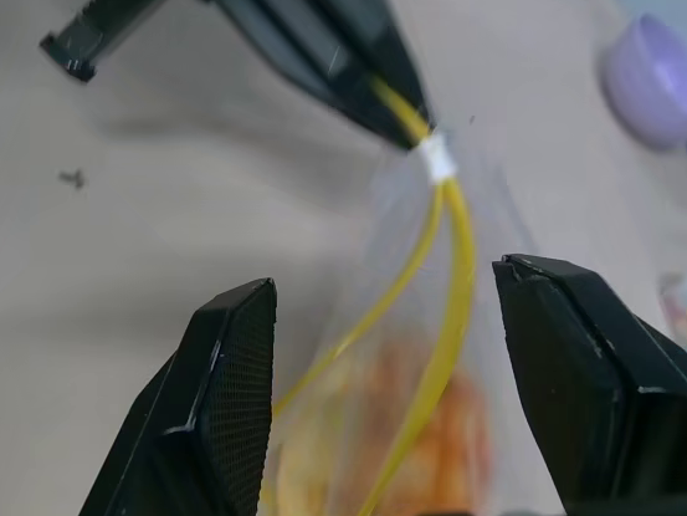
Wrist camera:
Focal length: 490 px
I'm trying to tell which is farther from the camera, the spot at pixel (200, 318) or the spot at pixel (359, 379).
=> the spot at pixel (359, 379)
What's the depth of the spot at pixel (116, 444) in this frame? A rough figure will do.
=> 63 millimeters
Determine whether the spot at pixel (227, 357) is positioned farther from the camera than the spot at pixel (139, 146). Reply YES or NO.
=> NO
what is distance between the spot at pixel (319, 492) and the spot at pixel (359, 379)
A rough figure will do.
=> 44 millimeters
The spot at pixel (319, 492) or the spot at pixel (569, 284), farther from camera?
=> the spot at pixel (319, 492)
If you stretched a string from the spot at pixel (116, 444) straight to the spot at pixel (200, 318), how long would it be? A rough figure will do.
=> 22 millimeters
